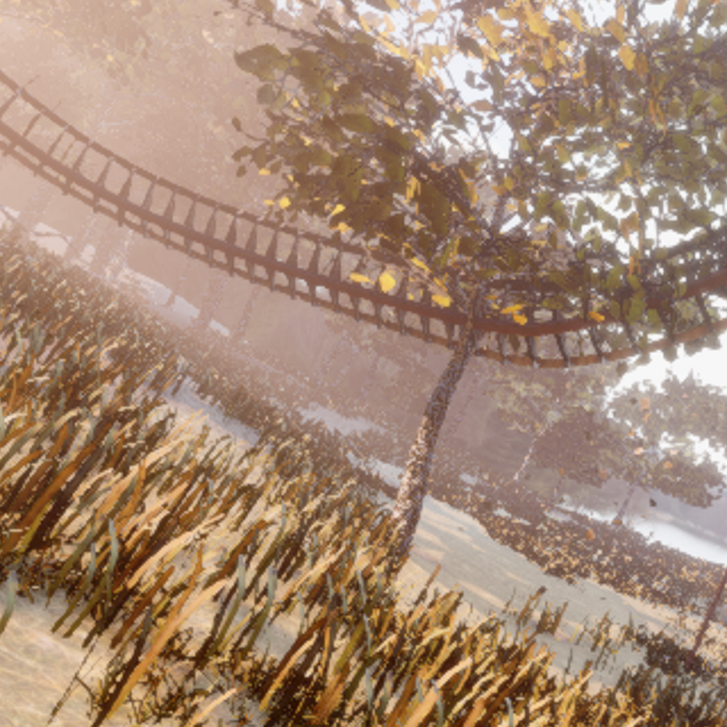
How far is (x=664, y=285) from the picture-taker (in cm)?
1700

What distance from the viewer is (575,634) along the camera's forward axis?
876 inches

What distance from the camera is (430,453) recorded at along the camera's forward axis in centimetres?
2087

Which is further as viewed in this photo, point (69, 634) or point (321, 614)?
point (321, 614)

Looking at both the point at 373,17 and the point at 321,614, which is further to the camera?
the point at 373,17

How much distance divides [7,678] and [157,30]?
48.1m

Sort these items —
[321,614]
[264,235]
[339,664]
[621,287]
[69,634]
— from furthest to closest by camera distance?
[264,235] > [621,287] > [321,614] > [339,664] > [69,634]

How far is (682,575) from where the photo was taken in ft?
159

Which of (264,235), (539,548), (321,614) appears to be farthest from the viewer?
(264,235)

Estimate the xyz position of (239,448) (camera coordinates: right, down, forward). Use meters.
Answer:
(-3.41, 2.51, 21.26)

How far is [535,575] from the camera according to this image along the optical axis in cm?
2875

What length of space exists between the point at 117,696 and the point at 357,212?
45.8 ft

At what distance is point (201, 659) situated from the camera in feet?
20.6

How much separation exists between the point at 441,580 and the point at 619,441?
6086 cm

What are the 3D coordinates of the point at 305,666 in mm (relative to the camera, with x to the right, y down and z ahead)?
(-475, 2680, 6323)

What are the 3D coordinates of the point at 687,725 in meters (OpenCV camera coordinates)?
(7.73, 8.62, 16.05)

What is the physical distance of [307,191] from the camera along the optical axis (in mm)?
17435

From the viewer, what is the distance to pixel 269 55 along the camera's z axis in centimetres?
1631

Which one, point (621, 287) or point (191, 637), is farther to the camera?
point (621, 287)

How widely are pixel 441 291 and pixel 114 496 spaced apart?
12.5 m

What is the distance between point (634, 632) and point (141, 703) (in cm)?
2525

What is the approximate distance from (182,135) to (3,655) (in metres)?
58.8

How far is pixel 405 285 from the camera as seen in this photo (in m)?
22.2
